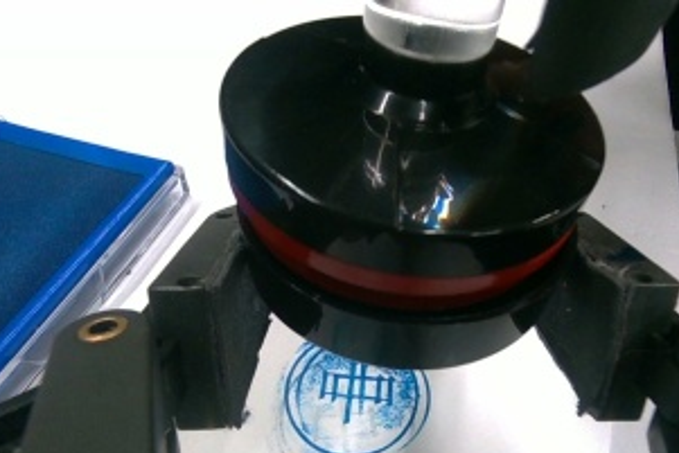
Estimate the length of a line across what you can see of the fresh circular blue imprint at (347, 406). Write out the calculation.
Actual size ~ 4.1 cm
Opposite edges: (285, 391), (420, 425)
Size in the image = sqrt((420 - 285)**2 + (425 - 391)**2) = 139 px
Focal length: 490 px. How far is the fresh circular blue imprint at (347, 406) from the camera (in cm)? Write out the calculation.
Distance = focal length * actual size / size in the image = 490 * 4.1 / 139 = 14.5 cm
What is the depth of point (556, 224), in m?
0.059
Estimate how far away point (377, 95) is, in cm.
6.3
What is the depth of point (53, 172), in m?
0.179
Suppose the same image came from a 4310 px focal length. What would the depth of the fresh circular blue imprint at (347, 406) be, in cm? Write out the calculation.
Distance = focal length * actual size / size in the image = 4310 * 4.1 / 139 = 127.1 cm
